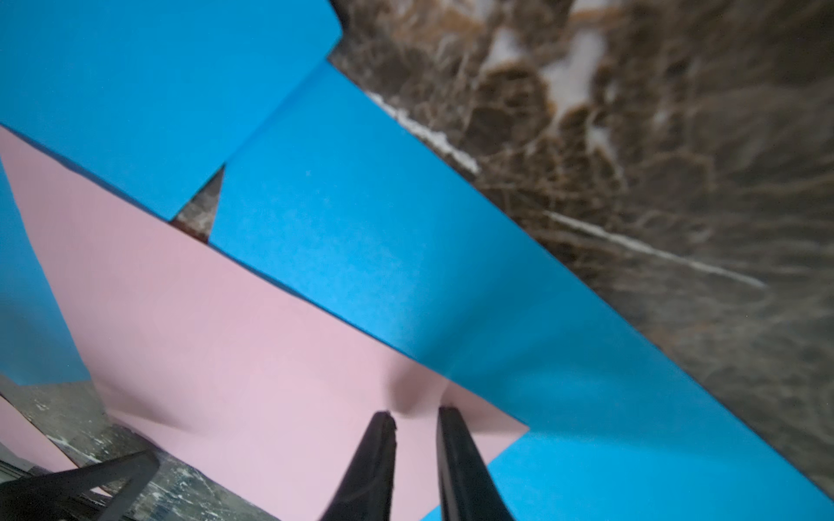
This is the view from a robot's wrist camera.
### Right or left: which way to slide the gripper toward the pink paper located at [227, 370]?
Left.

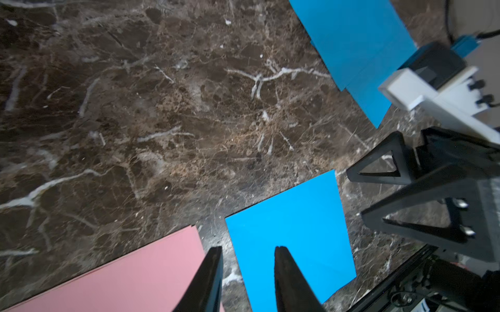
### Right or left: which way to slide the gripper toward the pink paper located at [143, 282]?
Left.

